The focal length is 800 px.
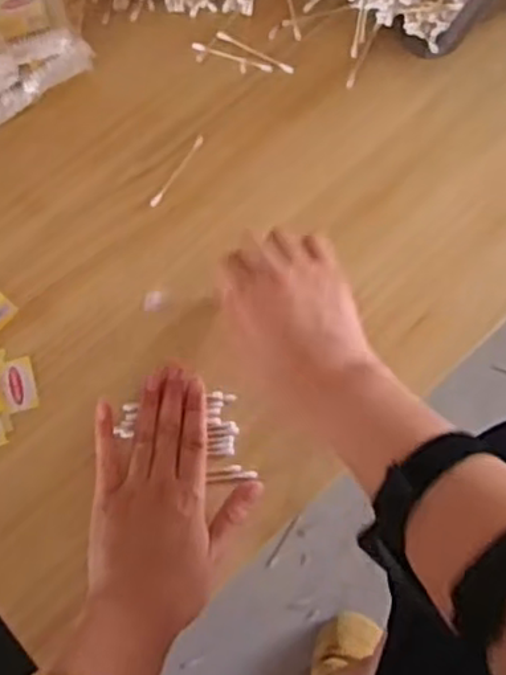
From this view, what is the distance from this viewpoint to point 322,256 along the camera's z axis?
562mm

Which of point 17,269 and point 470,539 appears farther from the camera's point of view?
point 17,269

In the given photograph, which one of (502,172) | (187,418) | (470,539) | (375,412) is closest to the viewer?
(470,539)

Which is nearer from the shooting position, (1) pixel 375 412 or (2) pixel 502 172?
(1) pixel 375 412

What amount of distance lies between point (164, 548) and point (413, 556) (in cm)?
16.8

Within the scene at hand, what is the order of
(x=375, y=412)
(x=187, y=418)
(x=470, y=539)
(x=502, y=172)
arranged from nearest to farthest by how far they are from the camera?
1. (x=470, y=539)
2. (x=375, y=412)
3. (x=187, y=418)
4. (x=502, y=172)

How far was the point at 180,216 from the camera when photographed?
621 mm

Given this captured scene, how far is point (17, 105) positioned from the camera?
628 mm

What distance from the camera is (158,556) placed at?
1.741 feet

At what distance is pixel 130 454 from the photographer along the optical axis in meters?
0.568

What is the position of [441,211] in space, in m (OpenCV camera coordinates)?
(0.144, -0.099, 0.629)

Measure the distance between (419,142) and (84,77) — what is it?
283 mm

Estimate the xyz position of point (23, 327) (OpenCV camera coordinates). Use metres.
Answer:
(-0.176, -0.008, 0.602)

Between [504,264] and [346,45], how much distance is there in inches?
8.77

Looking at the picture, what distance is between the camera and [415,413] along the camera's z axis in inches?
18.90

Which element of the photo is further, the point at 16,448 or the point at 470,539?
the point at 16,448

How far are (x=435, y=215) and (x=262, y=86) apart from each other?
174 millimetres

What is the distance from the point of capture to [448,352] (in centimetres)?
61.0

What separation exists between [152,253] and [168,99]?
0.137 m

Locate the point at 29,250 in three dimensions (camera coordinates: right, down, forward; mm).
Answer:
(-177, -69, 618)

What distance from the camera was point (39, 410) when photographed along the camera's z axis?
591 millimetres

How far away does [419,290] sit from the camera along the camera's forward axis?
24.32 inches

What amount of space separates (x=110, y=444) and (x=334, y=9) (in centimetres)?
40.6
